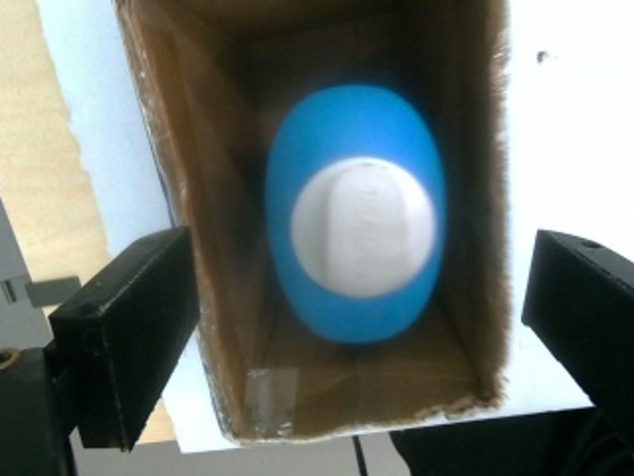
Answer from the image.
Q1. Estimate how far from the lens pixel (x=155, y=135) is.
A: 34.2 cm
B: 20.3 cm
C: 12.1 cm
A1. C: 12.1 cm

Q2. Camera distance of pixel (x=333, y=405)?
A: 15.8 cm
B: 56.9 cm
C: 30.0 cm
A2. A: 15.8 cm

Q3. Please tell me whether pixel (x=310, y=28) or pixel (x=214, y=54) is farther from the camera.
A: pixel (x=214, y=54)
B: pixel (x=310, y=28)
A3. B: pixel (x=310, y=28)

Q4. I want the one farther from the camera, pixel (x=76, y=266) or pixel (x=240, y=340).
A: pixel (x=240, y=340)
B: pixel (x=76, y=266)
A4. B: pixel (x=76, y=266)

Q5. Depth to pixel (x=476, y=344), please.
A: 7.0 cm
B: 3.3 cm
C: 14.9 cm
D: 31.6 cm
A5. C: 14.9 cm

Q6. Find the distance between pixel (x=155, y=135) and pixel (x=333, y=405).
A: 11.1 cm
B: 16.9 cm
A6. A: 11.1 cm

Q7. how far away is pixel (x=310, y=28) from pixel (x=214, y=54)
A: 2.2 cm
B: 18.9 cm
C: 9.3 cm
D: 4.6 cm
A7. C: 9.3 cm

